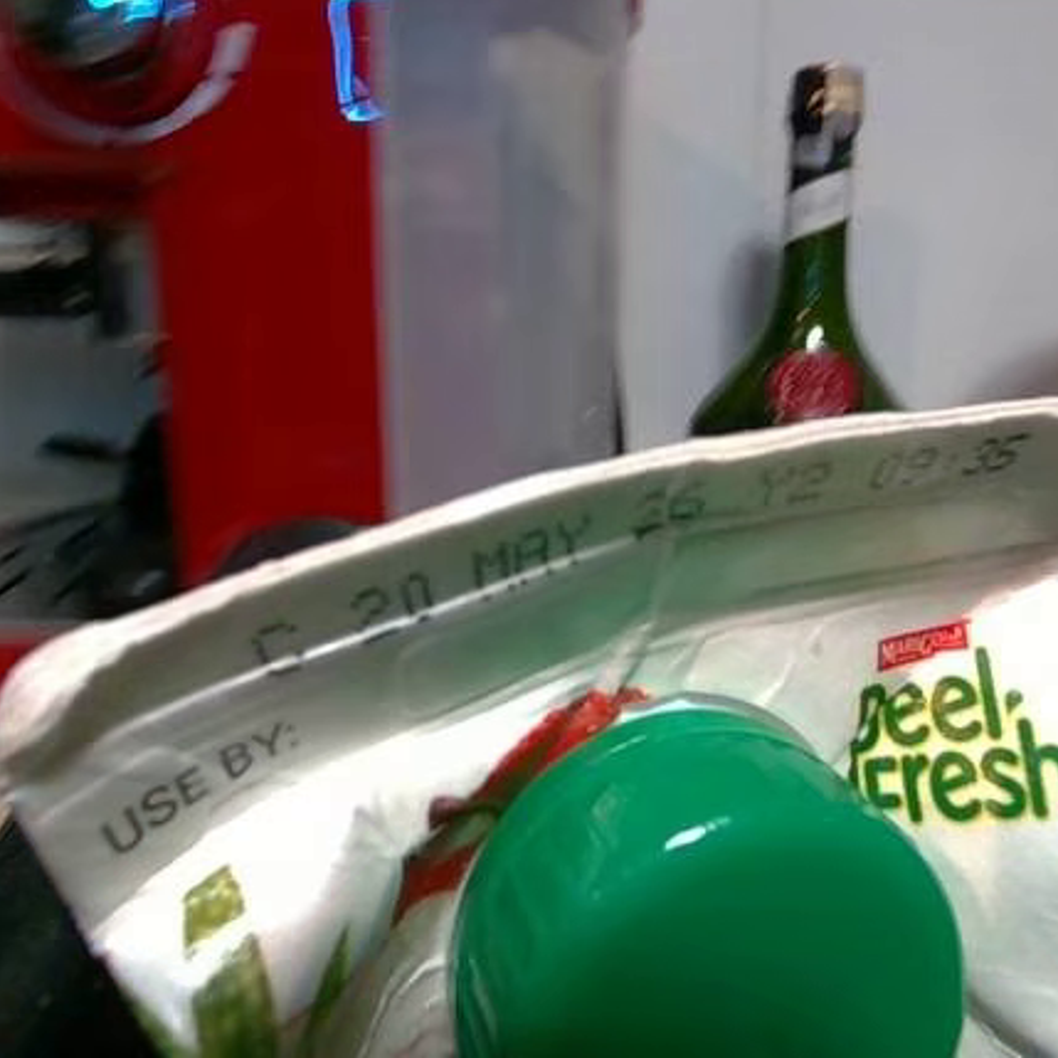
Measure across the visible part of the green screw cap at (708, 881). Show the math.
Physical size ≈ 2.8 cm
Edge pixels: (467, 881), (938, 881)
Apparent size = 938 - 467 = 471 px
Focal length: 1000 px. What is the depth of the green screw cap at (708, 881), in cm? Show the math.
Depth = focal length × physical size / apparent size = 1000 × 2.8 / 471 = 5.9 cm
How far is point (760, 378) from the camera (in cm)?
42.5
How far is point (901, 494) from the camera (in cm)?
6.6
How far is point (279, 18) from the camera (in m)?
0.273
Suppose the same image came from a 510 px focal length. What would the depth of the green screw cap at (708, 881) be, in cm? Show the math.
Depth = focal length × physical size / apparent size = 510 × 2.8 / 471 = 3.0 cm
